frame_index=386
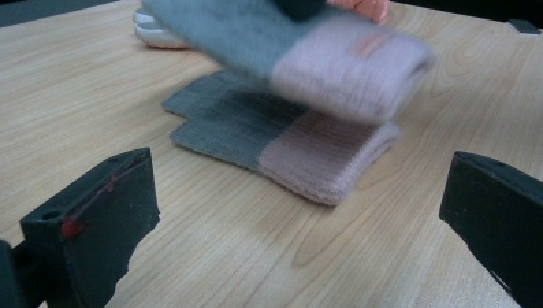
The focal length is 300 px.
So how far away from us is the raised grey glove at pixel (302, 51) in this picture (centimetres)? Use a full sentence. The scene depth at the raised grey glove at pixel (302, 51) is 14.1 cm.
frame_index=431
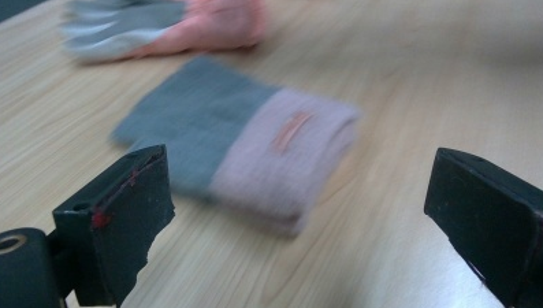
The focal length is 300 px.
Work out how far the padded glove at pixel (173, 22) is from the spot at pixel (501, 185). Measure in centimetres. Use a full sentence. The actual distance between the padded glove at pixel (173, 22) and the spot at pixel (501, 185) is close to 27.1 cm.
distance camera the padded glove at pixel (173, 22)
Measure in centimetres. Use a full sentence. The padded glove at pixel (173, 22) is at a depth of 26.4 cm.
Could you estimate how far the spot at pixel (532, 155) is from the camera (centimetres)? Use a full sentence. From the viewpoint of this photo, the spot at pixel (532, 155) is 17.8 cm away.
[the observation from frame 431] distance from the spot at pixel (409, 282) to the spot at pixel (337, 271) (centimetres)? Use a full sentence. The spot at pixel (409, 282) and the spot at pixel (337, 271) are 3.4 cm apart.
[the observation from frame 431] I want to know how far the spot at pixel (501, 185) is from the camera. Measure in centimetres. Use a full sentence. From the look of it, the spot at pixel (501, 185) is 7.1 cm from the camera.
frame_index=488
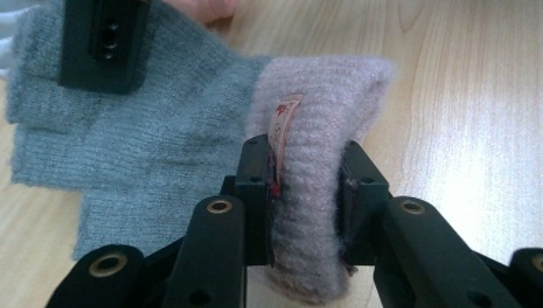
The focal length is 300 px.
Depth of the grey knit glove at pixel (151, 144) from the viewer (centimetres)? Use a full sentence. The grey knit glove at pixel (151, 144) sits 12.1 cm from the camera.
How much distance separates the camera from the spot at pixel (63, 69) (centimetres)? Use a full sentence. From the look of it, the spot at pixel (63, 69) is 9.0 cm from the camera.
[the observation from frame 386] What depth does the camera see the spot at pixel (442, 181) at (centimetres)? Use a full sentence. The distance between the lens and the spot at pixel (442, 181) is 17.1 cm.
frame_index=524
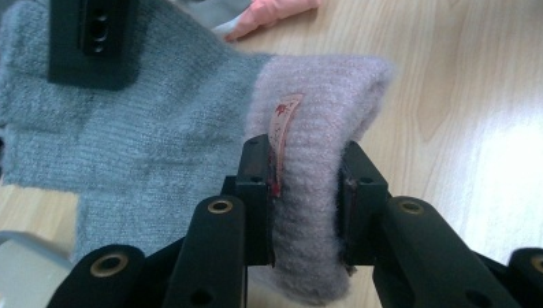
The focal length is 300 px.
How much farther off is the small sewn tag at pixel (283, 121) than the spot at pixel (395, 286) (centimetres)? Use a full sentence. Measured from the camera, the small sewn tag at pixel (283, 121) sits behind the spot at pixel (395, 286) by 3.2 cm.
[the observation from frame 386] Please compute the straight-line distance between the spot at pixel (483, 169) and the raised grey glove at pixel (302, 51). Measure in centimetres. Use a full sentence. The 3D distance between the spot at pixel (483, 169) and the raised grey glove at pixel (302, 51) comes to 9.2 cm.
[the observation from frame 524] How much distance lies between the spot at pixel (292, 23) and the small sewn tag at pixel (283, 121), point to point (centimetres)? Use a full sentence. The direct distance between the spot at pixel (292, 23) and the small sewn tag at pixel (283, 121) works out to 24.5 cm.
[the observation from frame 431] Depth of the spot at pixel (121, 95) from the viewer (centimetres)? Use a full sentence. The spot at pixel (121, 95) appears at a camera distance of 25.5 cm.
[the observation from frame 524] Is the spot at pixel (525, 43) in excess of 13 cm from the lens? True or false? true
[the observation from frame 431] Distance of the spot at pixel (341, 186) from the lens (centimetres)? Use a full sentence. The range from the camera to the spot at pixel (341, 186) is 17.6 cm.
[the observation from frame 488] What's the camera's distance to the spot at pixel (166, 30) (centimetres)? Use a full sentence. The distance from the camera to the spot at pixel (166, 30) is 11.8 cm.
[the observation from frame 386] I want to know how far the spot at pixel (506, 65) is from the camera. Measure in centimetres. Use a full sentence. The spot at pixel (506, 65) is at a depth of 28.6 cm.
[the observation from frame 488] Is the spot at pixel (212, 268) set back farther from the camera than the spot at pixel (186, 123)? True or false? false
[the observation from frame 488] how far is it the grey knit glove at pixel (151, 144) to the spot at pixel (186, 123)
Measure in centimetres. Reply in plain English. Straight-line distance, the grey knit glove at pixel (151, 144) to the spot at pixel (186, 123): 1.7 cm.
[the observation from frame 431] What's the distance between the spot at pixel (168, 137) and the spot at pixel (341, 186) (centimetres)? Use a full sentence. Going straight from the spot at pixel (168, 137) to the spot at pixel (341, 186) covers 11.8 cm.
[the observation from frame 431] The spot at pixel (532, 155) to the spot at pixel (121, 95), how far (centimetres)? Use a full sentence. The real-world distance between the spot at pixel (532, 155) and the spot at pixel (121, 95) is approximately 30.2 cm.
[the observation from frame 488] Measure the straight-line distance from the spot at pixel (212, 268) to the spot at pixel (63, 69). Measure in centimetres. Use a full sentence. Going straight from the spot at pixel (212, 268) to the spot at pixel (63, 69) covers 7.9 cm.
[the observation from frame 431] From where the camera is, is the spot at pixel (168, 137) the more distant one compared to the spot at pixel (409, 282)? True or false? true
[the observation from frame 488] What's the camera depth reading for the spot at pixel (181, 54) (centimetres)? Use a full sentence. From the lens, the spot at pixel (181, 54) is about 12.5 cm away.
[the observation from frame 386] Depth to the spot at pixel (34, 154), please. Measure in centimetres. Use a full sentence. The distance between the lens and the spot at pixel (34, 154) is 19.1 cm.
